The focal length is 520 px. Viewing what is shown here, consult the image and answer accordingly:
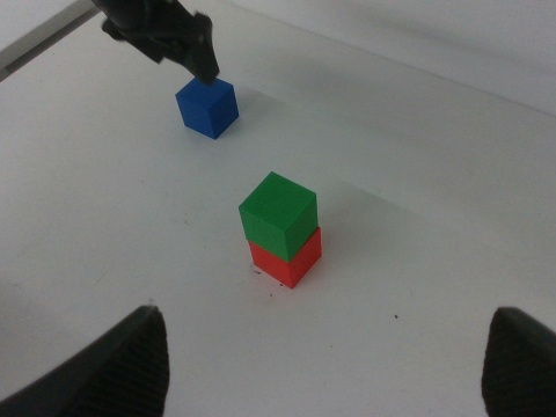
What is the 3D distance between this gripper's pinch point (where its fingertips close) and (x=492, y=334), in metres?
0.037

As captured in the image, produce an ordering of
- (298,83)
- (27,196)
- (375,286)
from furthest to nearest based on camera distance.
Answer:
1. (298,83)
2. (27,196)
3. (375,286)

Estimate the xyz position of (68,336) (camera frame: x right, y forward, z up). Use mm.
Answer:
(-200, 512, -123)

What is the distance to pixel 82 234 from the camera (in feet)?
1.901

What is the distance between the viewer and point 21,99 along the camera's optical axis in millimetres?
710

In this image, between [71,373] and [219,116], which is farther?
[219,116]

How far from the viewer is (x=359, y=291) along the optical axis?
0.515 metres

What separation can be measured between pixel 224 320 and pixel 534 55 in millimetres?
451

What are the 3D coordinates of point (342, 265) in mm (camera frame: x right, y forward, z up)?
(66, 533, -59)

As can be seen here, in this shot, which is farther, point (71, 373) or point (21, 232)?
point (21, 232)

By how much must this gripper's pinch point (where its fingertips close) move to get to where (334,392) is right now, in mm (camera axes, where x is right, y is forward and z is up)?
(39, 342, -130)

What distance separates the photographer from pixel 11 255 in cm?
57.1

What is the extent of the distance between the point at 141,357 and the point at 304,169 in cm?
51.5

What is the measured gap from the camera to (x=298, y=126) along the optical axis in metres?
0.649

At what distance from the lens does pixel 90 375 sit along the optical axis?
8.6 cm

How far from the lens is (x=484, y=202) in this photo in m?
0.568

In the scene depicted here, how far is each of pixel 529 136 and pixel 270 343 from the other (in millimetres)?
395

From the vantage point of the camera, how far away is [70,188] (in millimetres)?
618

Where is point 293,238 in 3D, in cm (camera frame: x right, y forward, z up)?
(1.4, 46.8, -2.6)

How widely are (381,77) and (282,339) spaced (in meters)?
0.382

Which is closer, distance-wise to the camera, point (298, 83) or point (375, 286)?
point (375, 286)

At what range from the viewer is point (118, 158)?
0.639m

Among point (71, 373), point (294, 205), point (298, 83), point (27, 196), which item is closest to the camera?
point (71, 373)

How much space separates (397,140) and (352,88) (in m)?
0.104

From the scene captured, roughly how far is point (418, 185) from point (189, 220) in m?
0.259

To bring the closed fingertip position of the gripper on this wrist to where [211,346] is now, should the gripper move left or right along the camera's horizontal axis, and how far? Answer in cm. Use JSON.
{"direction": "left", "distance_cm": 7.3}

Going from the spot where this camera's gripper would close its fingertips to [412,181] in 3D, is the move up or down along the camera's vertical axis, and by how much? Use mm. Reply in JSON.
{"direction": "up", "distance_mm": 62}
